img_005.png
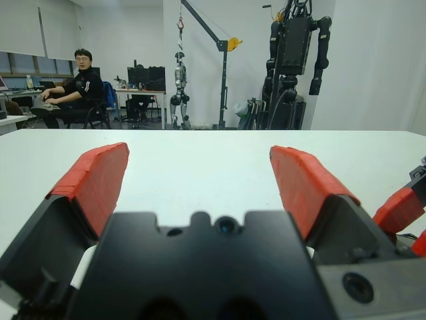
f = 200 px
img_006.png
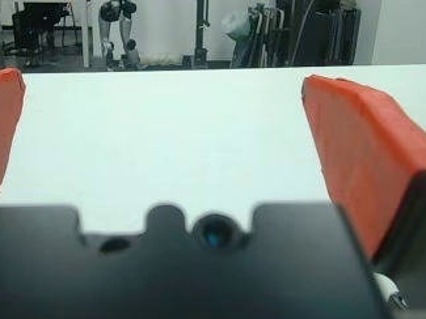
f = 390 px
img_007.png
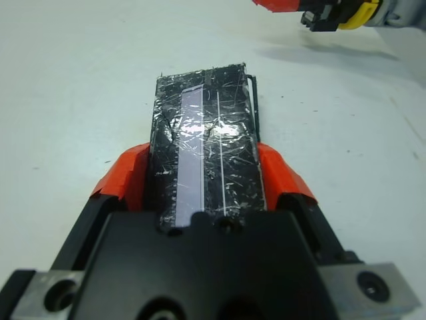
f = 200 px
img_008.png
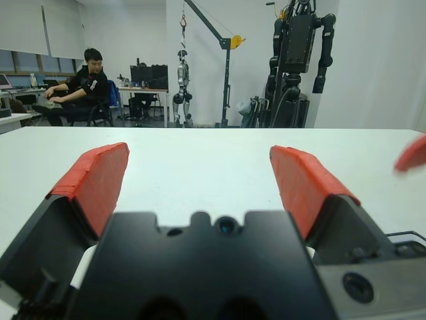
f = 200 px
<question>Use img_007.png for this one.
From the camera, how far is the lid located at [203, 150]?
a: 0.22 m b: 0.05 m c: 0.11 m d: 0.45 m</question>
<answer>c: 0.11 m</answer>
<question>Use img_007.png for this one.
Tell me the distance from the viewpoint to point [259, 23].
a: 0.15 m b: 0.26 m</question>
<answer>b: 0.26 m</answer>
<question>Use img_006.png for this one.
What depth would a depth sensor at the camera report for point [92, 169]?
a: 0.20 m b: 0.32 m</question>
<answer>b: 0.32 m</answer>
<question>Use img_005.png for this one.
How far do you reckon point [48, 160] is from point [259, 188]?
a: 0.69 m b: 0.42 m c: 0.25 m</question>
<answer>b: 0.42 m</answer>
